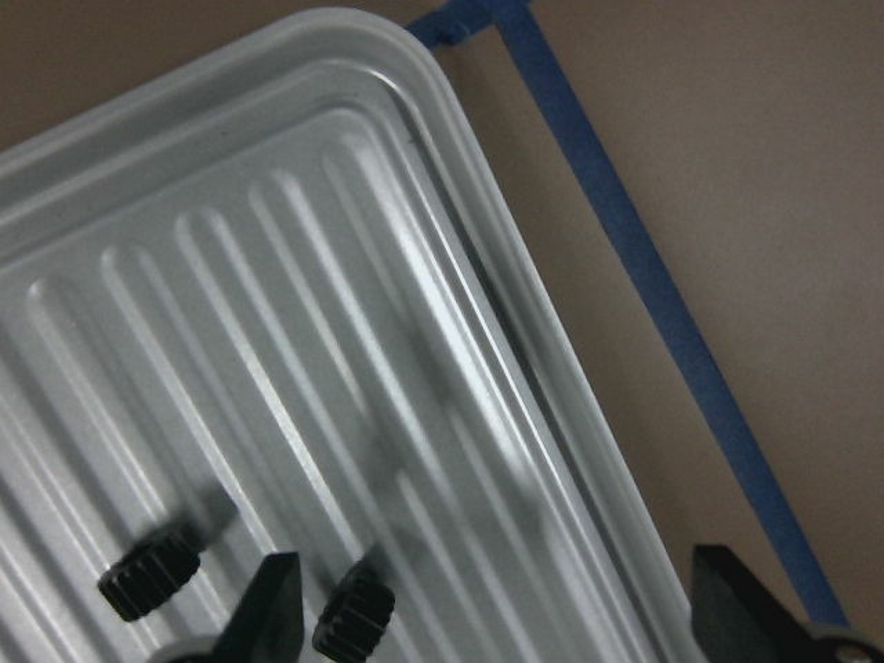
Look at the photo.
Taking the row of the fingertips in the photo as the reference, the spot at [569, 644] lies below it.
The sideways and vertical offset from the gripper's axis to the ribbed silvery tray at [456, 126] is 0.9 centimeters left and 10.9 centimeters up.
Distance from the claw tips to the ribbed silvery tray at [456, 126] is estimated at 10.9 centimeters.
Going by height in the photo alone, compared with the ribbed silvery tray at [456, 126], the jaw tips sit lower.
